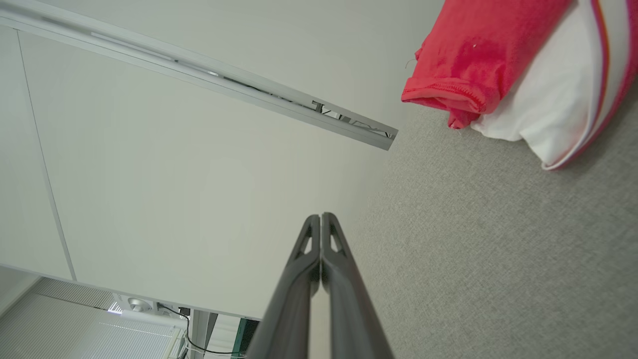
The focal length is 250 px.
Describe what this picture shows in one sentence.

A tilted view past the gripper's two narrow jaws shows red and white fabric items on a grey surface, with a large white panel and some cables off to the left.

Could you check which is nearer to the camera, the spot at (104,254) or the spot at (517,136)?

the spot at (517,136)

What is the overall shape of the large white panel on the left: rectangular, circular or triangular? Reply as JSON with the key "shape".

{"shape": "rectangular"}

Estimate how far from the lens the garment at (479,54) is. Round it.

0.17 m

